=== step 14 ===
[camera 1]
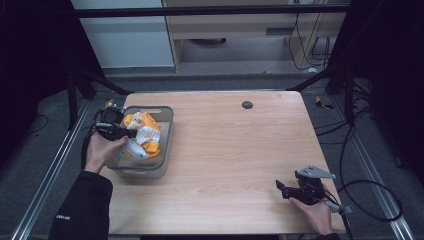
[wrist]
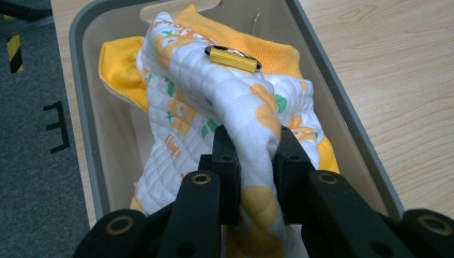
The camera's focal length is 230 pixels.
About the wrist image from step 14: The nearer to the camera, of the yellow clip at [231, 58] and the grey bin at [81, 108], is the yellow clip.
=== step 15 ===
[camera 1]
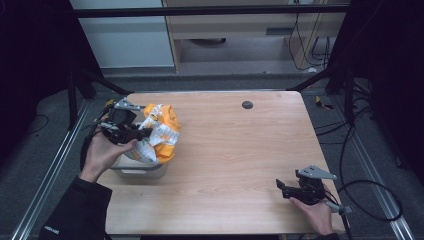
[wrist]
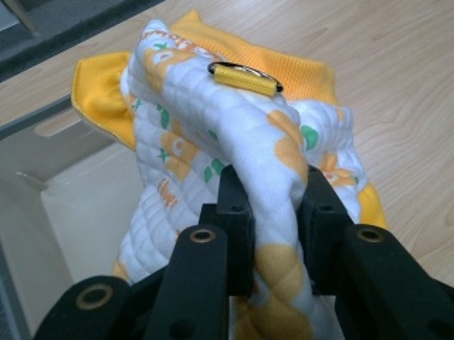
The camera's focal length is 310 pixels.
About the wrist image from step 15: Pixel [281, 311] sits 0.080 meters from the camera.
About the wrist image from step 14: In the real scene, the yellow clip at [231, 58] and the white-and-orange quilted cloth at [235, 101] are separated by 0.018 meters, point to point.
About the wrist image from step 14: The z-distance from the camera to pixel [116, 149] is 0.194 meters.
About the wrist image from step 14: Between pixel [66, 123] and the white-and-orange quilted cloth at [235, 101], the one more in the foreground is the white-and-orange quilted cloth at [235, 101].
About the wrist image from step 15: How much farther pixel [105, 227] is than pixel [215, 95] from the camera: 0.236 meters.
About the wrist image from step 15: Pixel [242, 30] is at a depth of 0.428 meters.
